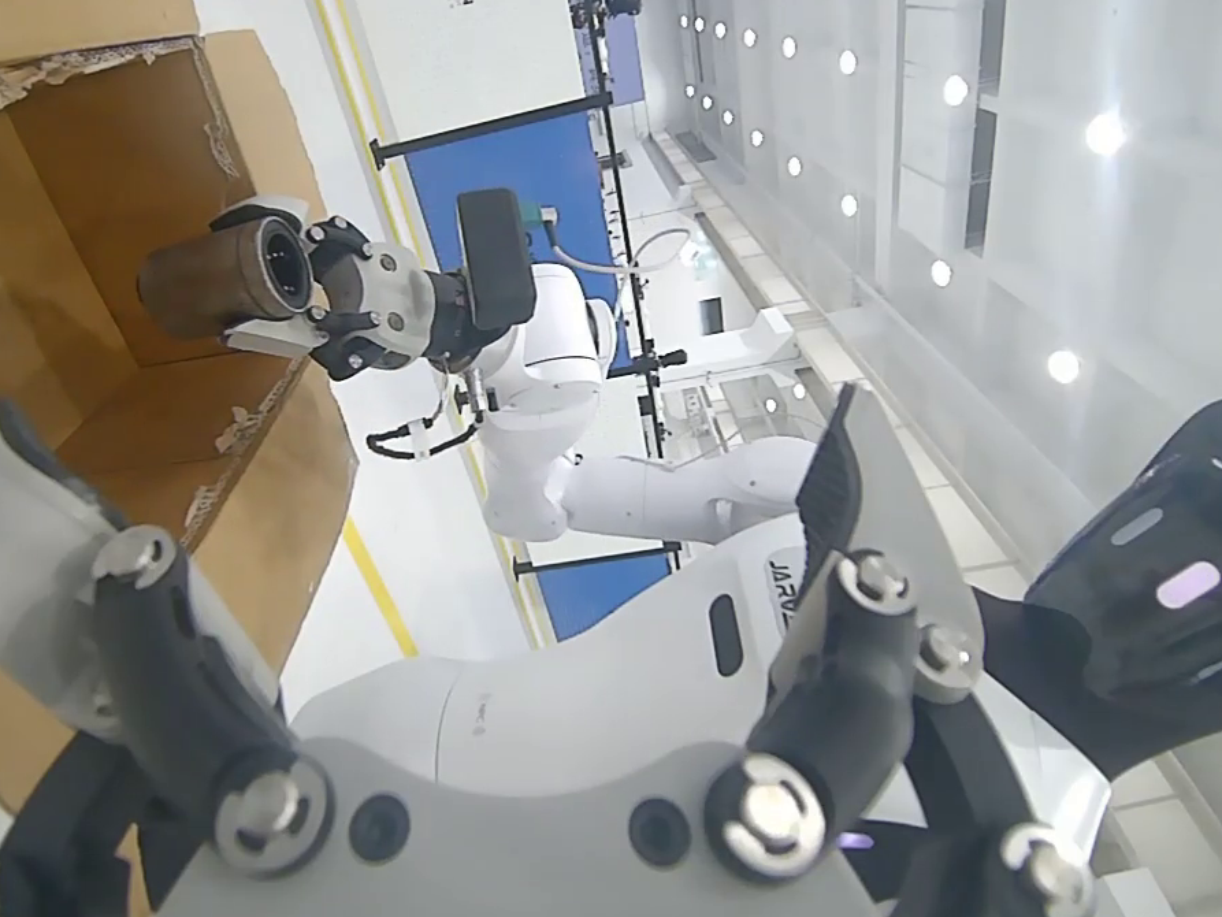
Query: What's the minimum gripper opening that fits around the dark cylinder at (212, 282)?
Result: 4.6 centimeters
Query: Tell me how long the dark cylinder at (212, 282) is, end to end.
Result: 8.3 centimeters
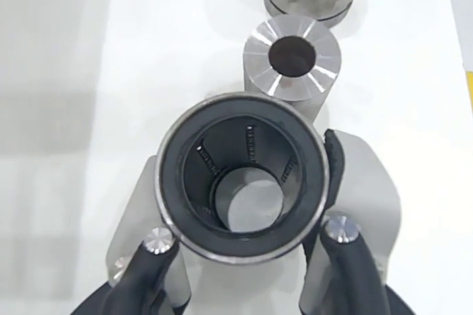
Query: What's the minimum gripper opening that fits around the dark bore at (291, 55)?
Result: 1.8 centimeters
